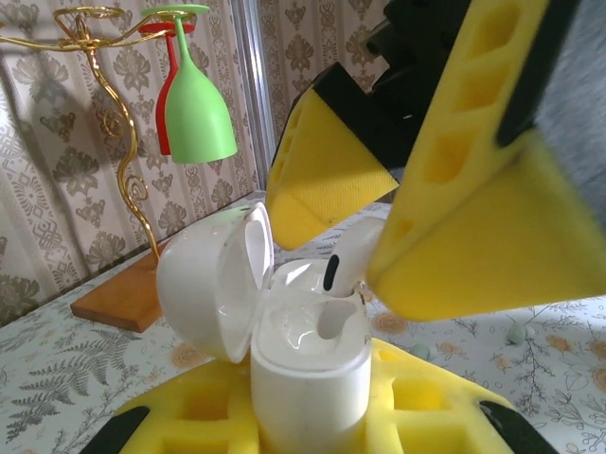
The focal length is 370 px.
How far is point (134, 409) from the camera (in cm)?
6.1
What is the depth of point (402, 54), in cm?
14.3
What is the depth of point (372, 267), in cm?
7.2
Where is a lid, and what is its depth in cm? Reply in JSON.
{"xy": [215, 267], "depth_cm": 5.9}
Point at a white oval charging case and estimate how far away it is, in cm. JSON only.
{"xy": [225, 303], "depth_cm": 6.0}
